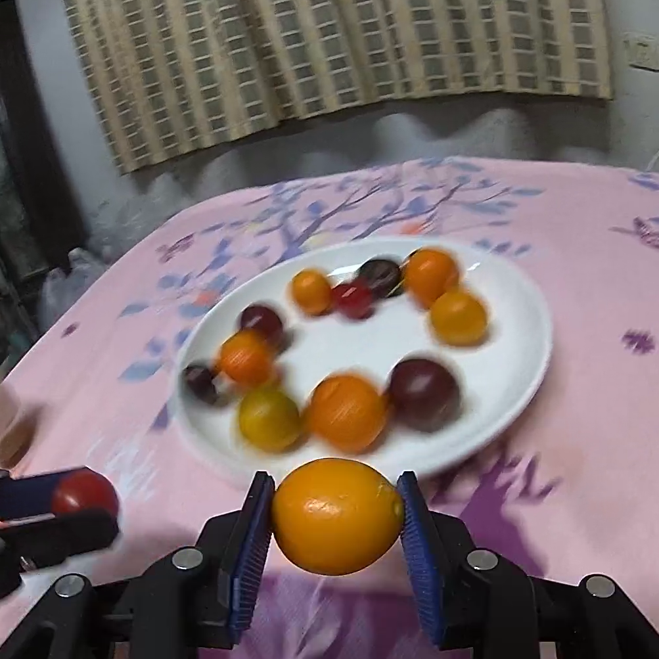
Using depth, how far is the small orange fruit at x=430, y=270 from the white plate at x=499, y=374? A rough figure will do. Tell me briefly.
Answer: approx 0.09 metres
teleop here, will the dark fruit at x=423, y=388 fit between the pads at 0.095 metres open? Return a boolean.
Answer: True
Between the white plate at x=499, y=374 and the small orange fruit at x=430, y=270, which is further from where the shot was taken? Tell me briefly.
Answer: The small orange fruit is farther.
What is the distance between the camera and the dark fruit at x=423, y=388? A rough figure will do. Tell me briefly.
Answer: That's 0.20 metres.
